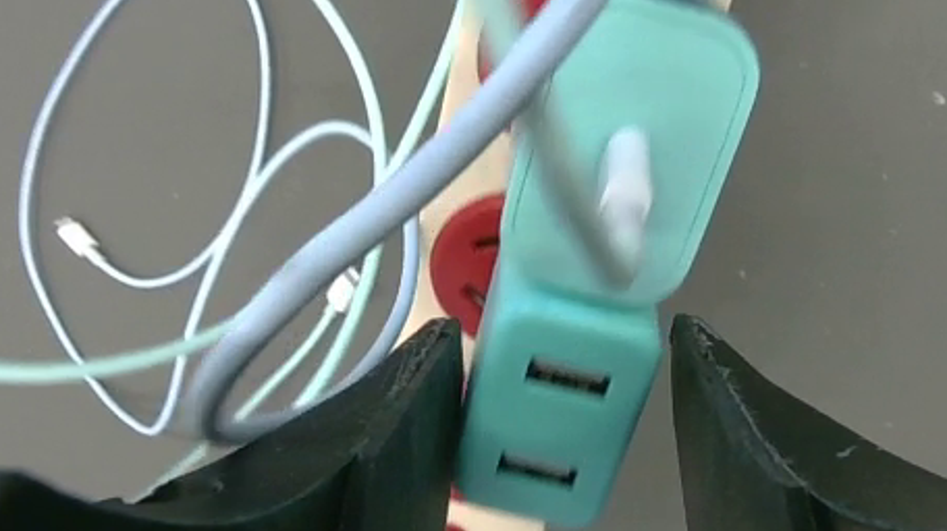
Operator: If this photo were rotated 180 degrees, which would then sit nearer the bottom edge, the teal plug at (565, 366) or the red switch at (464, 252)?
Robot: the red switch
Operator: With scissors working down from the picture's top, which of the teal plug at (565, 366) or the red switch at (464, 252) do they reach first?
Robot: the red switch
